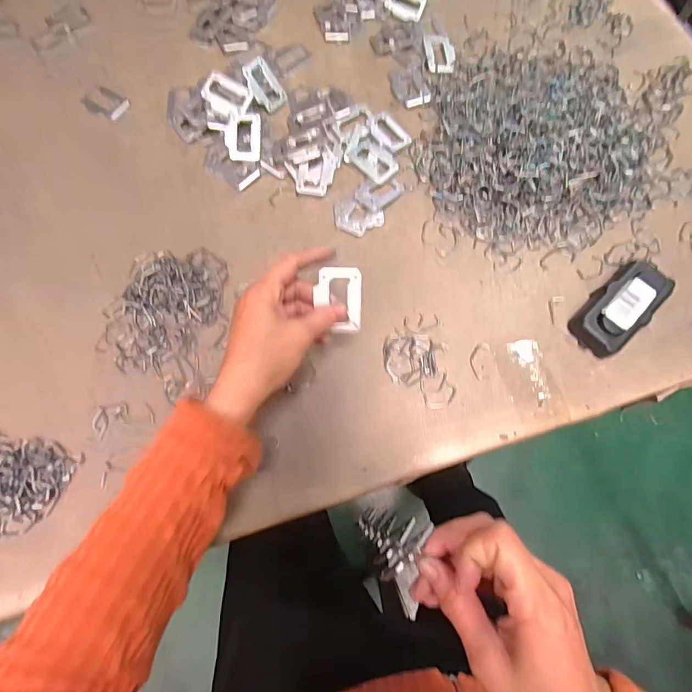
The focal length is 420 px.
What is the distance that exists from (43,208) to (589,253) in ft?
1.926

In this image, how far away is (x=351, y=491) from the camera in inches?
14.78

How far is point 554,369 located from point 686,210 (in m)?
0.245

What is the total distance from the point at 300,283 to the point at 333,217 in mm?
143

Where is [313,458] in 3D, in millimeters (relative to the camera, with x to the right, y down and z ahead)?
(-29, 101, 380)

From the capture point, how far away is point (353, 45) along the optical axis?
0.538 meters

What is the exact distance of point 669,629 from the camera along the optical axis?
1.064 metres

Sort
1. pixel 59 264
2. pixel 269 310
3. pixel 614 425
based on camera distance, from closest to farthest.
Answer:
1. pixel 269 310
2. pixel 59 264
3. pixel 614 425

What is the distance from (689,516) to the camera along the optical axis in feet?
3.902

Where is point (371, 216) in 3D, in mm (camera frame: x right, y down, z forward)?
(27, -137, 448)

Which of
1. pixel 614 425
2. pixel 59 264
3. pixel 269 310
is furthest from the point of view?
pixel 614 425

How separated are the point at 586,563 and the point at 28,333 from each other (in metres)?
1.295

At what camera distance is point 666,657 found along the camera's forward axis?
1.043 m

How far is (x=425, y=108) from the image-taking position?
50.0 cm

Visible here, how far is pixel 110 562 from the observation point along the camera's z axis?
0.241m

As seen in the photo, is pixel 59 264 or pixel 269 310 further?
pixel 59 264

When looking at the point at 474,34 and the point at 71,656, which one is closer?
the point at 71,656

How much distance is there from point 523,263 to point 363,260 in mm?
167

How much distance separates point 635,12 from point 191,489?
75.5 centimetres

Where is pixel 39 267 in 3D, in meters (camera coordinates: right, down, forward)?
(-0.321, -0.082, 0.444)

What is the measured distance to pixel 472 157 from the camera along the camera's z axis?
1.518 feet

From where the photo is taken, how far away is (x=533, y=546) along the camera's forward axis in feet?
3.663
